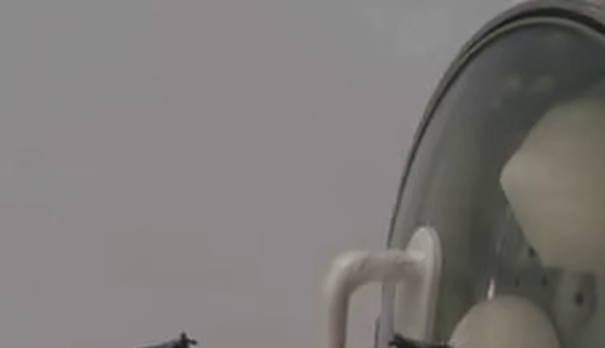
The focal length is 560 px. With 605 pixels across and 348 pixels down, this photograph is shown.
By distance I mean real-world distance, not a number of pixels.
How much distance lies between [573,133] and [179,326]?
0.376 m

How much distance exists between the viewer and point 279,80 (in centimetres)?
55.8

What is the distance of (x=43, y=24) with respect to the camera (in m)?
0.530

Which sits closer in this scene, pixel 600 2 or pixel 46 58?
pixel 600 2

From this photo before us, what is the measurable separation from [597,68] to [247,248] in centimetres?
35.3

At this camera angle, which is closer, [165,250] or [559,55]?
[559,55]

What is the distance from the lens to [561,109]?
10.51 inches

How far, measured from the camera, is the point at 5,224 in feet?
1.616

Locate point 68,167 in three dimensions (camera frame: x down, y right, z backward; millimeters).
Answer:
(-6, -220, -512)

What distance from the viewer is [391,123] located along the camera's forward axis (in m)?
0.567

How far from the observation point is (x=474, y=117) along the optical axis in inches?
11.44

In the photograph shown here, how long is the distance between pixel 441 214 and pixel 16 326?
0.388 m

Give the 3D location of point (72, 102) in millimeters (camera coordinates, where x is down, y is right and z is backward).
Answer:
(-67, -219, -522)

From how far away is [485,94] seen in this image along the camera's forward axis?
0.277 metres

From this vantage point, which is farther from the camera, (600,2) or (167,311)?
(167,311)

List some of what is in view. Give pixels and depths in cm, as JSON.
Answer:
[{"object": "cover", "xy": [515, 269], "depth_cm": 33.4}]

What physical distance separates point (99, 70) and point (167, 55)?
0.066 meters

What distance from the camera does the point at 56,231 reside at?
50.0 centimetres
